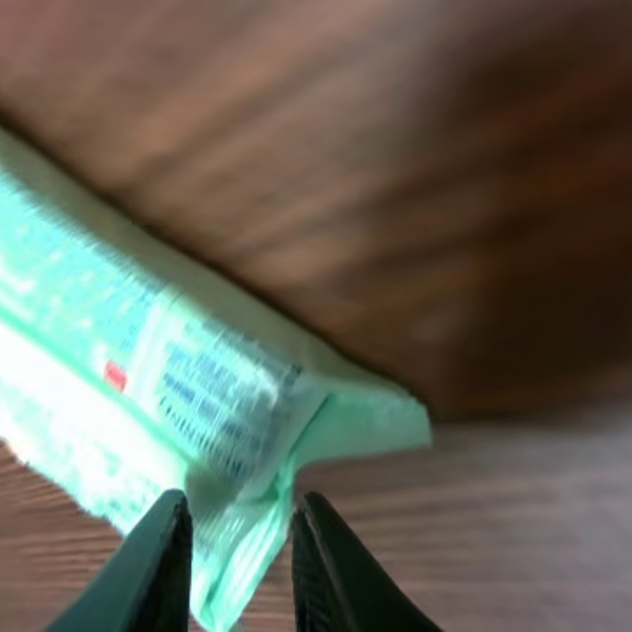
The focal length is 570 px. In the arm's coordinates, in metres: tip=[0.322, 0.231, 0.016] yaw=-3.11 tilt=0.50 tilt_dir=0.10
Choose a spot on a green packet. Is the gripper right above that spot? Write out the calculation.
Green packet: pixel (151, 387)
Going straight down, the gripper lands at: (264, 485)
Gap right in the picture ≈ -0.024 m
Gap up in the picture ≈ 0.014 m
Picture right, in the arm's axes = (cos(yaw), sin(yaw)) = (cos(-3.11), sin(-3.11)) = (-1.000, -0.032)
Picture up, in the arm's axes = (-sin(yaw), cos(yaw)) = (0.032, -1.000)
Move = gap right × picture right + gap up × picture up = -0.024 × (-1.000, -0.032) + 0.014 × (0.032, -1.000) = (0.024, -0.013) m
New position = tip + move = (0.322, 0.231) + (0.024, -0.013) = (0.346, 0.218) m
Length of the move = √(0.024² + (-0.013)²) = 0.027 m
Lined up (within 0.02 m)? 0.027 ≥ 0.02, so no
